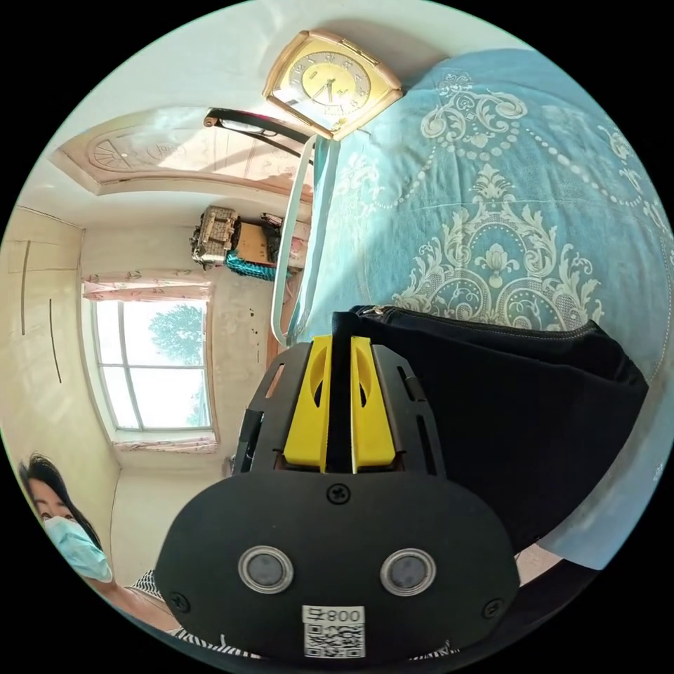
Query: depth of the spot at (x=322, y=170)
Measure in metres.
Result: 0.695m
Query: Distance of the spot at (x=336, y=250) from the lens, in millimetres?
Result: 612mm
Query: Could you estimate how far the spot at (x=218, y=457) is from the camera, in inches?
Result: 129.8in
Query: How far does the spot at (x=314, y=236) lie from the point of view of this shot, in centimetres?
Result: 74.2cm
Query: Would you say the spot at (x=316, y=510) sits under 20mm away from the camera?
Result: nope
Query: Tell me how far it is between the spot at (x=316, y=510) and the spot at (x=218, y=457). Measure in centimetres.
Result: 475.4cm
